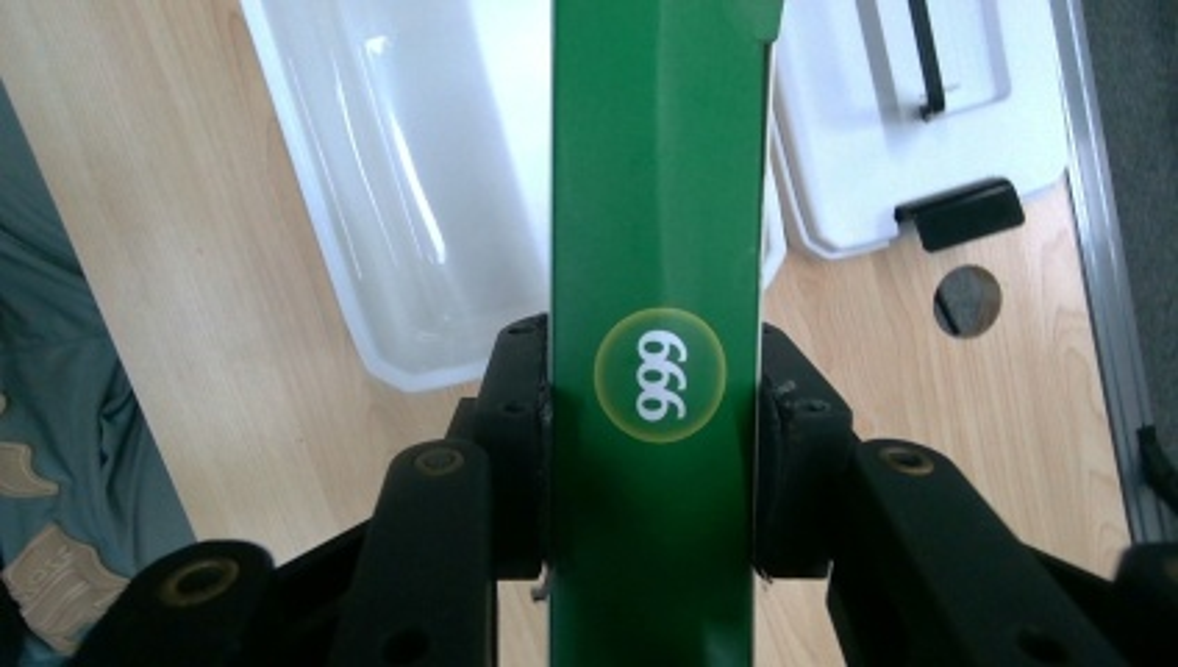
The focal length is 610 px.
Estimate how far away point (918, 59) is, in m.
0.346
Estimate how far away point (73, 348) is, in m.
0.412
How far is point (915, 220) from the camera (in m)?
0.347
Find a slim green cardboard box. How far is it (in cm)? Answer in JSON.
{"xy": [659, 62], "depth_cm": 7.9}
